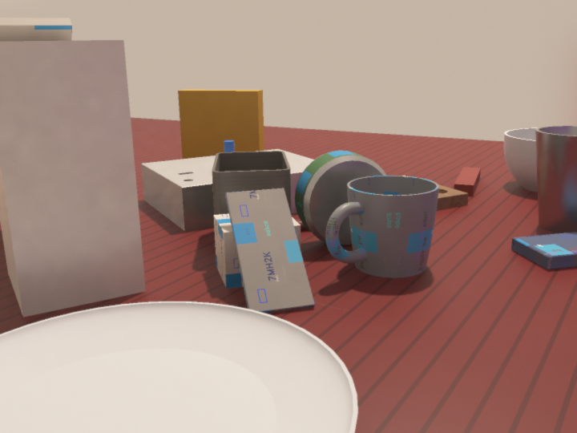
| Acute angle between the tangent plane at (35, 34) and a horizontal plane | 52 deg |
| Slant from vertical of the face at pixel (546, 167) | 7 deg |
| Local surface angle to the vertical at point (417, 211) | 4 deg |
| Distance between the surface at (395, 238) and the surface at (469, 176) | 34.4 centimeters |
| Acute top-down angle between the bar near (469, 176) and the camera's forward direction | 21 deg |
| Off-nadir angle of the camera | 74 deg |
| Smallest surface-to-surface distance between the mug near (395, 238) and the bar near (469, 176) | 23.0 centimeters |
